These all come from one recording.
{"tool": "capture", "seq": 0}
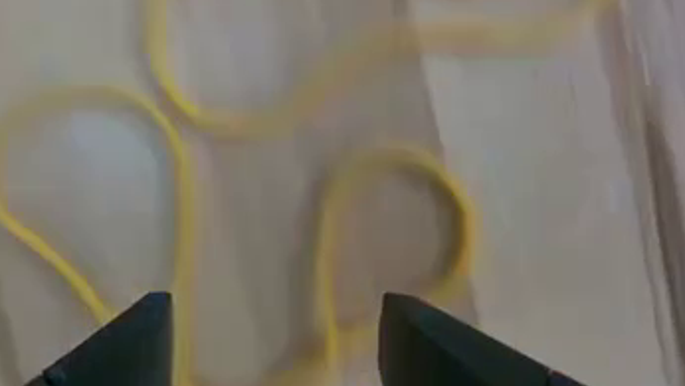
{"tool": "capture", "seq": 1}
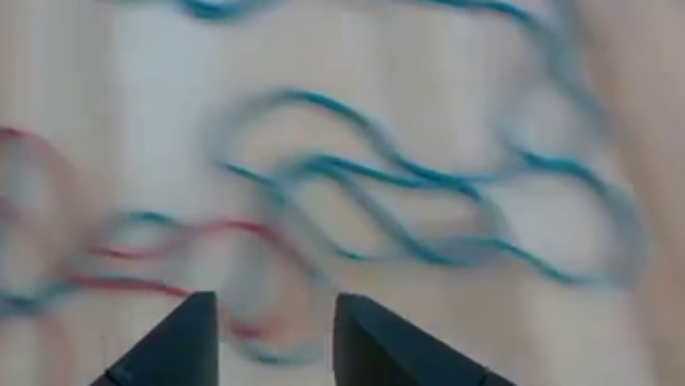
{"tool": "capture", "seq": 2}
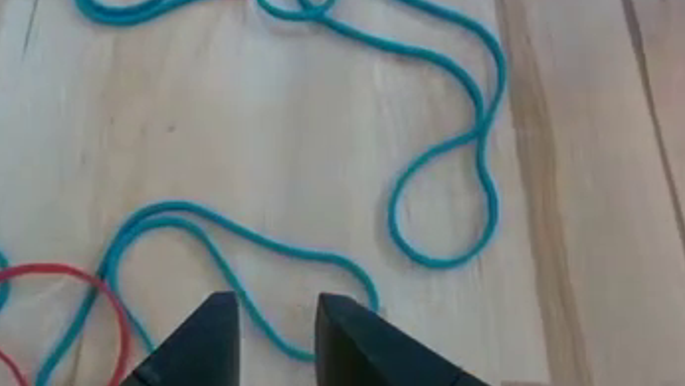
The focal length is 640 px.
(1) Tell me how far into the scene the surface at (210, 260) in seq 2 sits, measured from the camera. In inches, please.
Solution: 7.5 inches.
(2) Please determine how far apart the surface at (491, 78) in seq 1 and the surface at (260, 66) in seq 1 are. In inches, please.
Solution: 3.5 inches.
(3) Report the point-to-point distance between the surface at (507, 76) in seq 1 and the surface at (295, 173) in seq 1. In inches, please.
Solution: 3.5 inches.
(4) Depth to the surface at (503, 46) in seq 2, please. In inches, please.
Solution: 9.2 inches.
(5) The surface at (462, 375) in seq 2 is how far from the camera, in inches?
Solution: 3.1 inches.
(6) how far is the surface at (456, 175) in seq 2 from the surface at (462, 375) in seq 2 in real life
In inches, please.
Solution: 5.3 inches.
